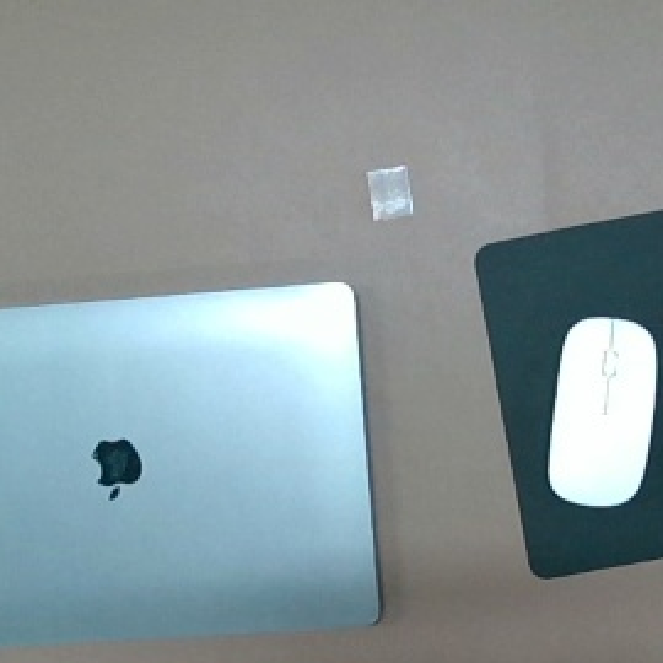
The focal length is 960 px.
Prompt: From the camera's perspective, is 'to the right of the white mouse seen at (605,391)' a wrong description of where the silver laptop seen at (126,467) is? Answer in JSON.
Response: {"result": "yes"}

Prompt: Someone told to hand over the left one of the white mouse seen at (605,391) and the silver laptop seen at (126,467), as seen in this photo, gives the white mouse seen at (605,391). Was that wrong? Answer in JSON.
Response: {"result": "yes"}

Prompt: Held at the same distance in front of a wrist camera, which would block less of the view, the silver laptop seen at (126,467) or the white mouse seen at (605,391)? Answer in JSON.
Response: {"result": "the white mouse"}

